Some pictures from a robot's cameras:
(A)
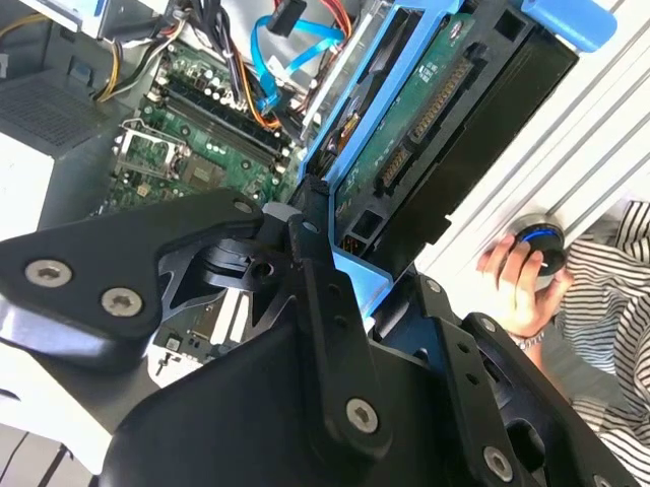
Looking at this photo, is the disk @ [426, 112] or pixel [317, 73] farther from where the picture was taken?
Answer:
Pixel [317, 73] is deeper.
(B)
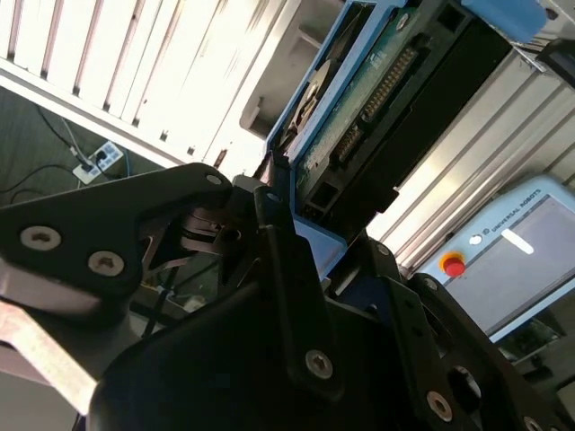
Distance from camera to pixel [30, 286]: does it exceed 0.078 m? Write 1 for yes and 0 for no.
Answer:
0
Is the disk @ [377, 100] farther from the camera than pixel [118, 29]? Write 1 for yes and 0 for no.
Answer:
0
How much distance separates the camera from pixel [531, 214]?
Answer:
I'd say 0.494 m.
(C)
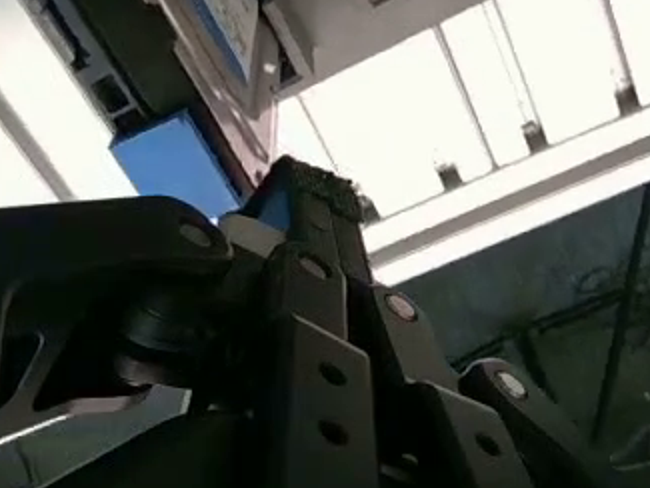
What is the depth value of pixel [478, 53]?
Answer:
I'd estimate 0.334 m.
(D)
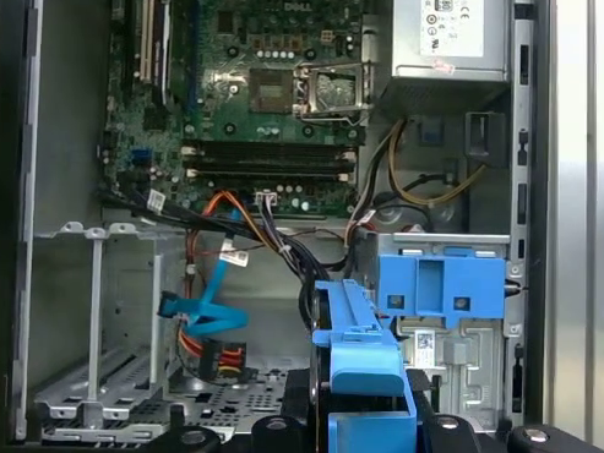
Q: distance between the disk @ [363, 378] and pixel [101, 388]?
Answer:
Looks like 0.286 m.
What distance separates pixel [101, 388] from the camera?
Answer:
Pixel [101, 388] sits about 0.350 m away.
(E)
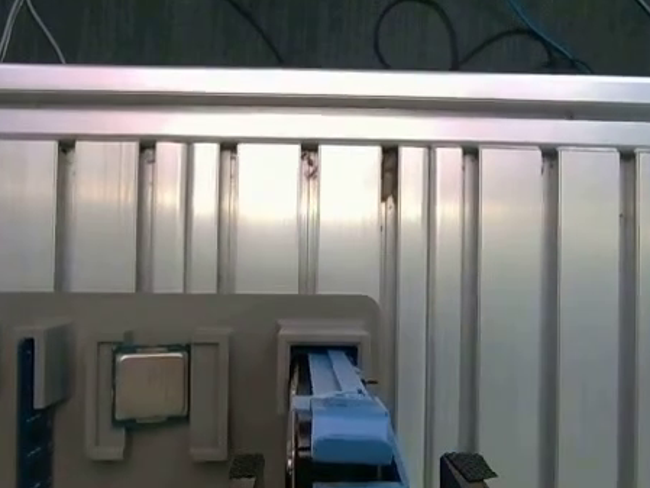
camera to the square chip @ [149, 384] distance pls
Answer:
The camera is 0.259 m from the square chip @ [149, 384].
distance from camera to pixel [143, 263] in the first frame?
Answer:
Its depth is about 0.076 m.
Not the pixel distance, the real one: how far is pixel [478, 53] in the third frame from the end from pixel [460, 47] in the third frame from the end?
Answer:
Estimated: 0.008 m.
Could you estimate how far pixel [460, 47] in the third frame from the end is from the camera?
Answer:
0.332 m or so.
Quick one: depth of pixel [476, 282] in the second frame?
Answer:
I'd estimate 0.564 m.
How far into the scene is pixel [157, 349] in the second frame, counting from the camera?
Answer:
It's about 0.060 m away.
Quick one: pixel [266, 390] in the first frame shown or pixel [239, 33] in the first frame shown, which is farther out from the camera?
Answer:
Pixel [239, 33] in the first frame shown is further away.
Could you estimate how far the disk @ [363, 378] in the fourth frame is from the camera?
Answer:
The camera is 0.122 m from the disk @ [363, 378] in the fourth frame.
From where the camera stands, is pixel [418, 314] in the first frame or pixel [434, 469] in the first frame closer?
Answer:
It looks like pixel [434, 469] in the first frame is nearer.
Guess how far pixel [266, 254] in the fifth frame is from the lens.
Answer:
Its depth is about 0.282 m.
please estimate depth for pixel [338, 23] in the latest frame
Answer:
Close to 1.139 m.
